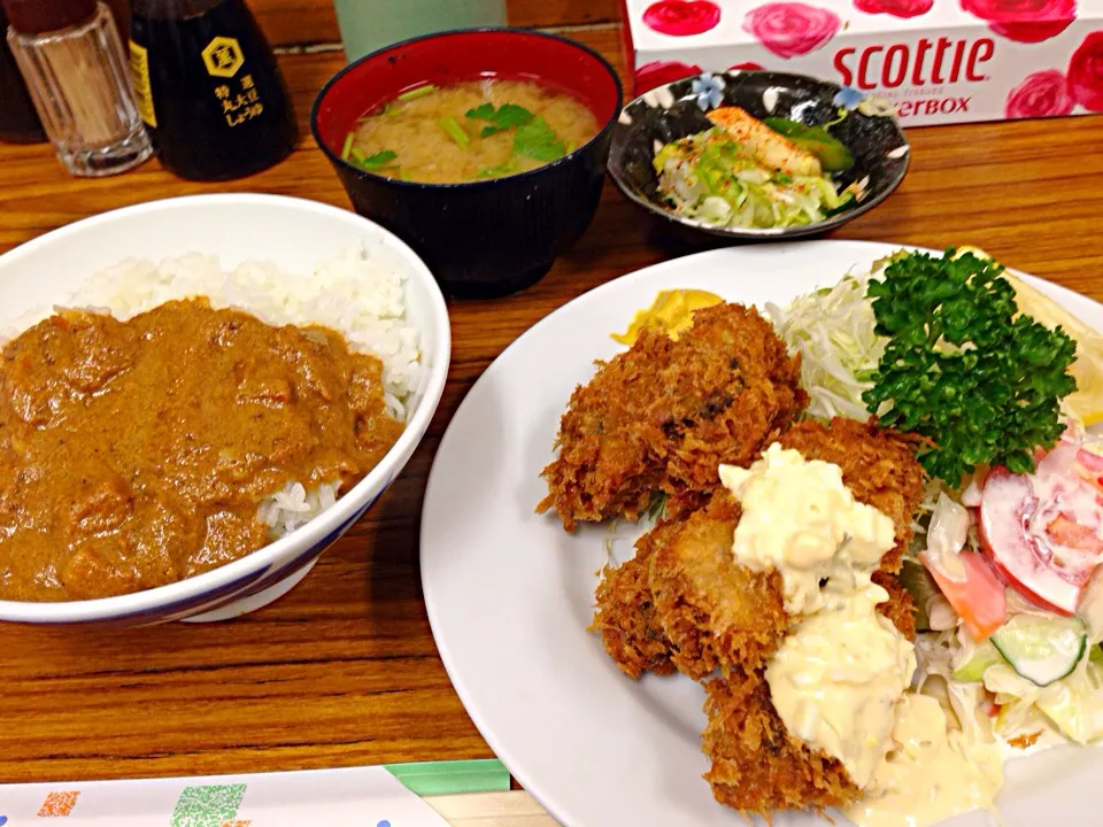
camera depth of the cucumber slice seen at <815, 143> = 49.2 centimeters
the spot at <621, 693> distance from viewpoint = 34.8 centimeters
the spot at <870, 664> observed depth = 32.7 centimeters
